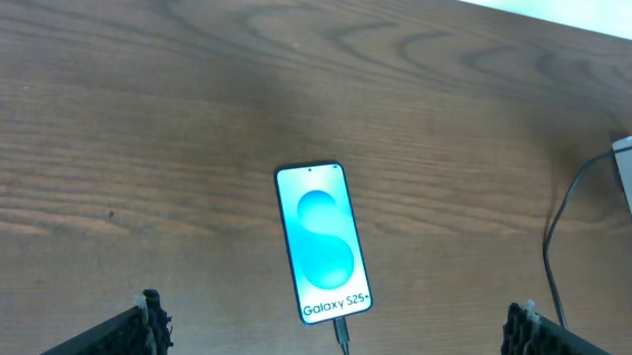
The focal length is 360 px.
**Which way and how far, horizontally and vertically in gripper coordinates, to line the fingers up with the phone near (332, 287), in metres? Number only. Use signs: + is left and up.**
0.007, -0.162

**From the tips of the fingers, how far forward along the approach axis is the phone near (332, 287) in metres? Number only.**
0.212

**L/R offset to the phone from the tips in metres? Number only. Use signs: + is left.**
0.007

